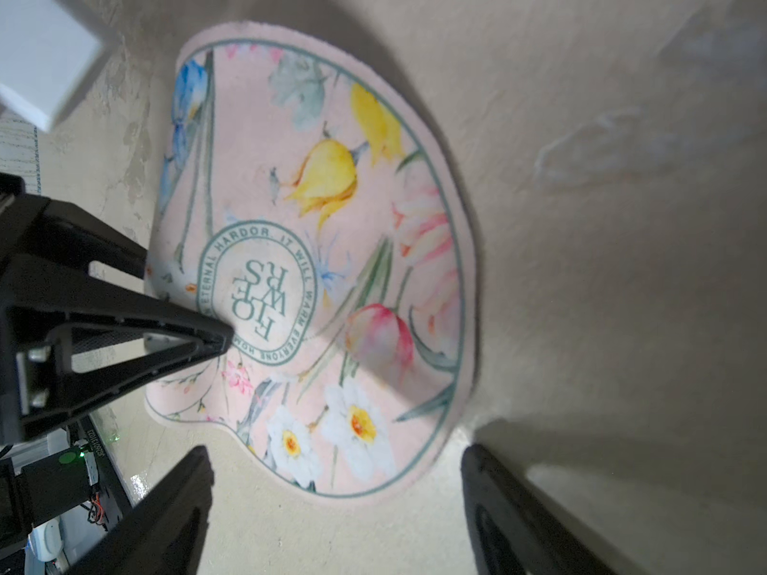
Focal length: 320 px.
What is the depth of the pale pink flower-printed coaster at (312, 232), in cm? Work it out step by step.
Actual size ≈ 16.8 cm
Edges: (285, 483), (350, 56)
Apparent size = √((350 - 285)² + (483 - 56)²) = 432 px
Distance from the camera = focal length · actual size / apparent size = 320 · 16.8 / 432 = 12.4 cm
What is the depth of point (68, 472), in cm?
37.0
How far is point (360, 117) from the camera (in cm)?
9.8
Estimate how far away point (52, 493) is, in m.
0.355
